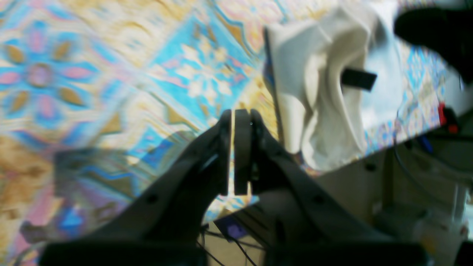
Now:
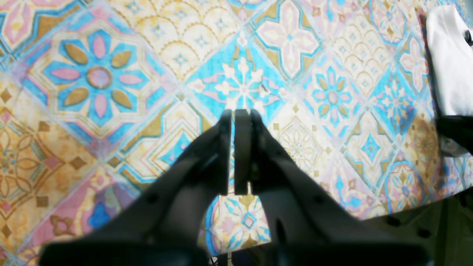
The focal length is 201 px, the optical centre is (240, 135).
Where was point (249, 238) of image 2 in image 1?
[224, 209]
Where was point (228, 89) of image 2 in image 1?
[191, 73]
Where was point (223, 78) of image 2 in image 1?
[184, 61]
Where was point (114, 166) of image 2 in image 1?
[77, 169]
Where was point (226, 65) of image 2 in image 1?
[186, 47]
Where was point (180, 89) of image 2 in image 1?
[137, 78]
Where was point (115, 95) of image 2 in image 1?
[62, 93]
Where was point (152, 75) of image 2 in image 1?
[102, 65]
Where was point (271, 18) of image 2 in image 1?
out of view
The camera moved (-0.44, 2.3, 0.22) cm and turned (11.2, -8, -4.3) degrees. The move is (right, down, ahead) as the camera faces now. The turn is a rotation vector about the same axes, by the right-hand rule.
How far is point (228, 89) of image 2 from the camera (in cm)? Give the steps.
In image 1: (191, 73)
Lens distortion: small
Without the rotation = (191, 73) rotated by (-11.2, 8, 4.3) degrees = (224, 113)
Shift in y = 113 - 89 = 24 px
Pixels from centre = 113 - 135 = -22 px
Depth = (focal length · move down - pixels from centre · move ahead) / shift = (201 · 2.3 - (-22) · 0.22) / 24 = (462.3 - (-4.84)) / 24 = 467.14 / 24 = 19.5 cm
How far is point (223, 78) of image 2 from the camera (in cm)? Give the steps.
In image 1: (184, 61)
Lens distortion: small
Without the rotation = (184, 61) rotated by (-11.2, 8, 4.3) degrees = (219, 102)
Shift in y = 102 - 78 = 24 px
Pixels from centre = 102 - 135 = -33 px
Depth = (focal length · move down - pixels from centre · move ahead) / shift = (201 · 2.3 - (-33) · 0.22) / 24 = (462.3 - (-7.26)) / 24 = 469.56 / 24 = 19.6 cm
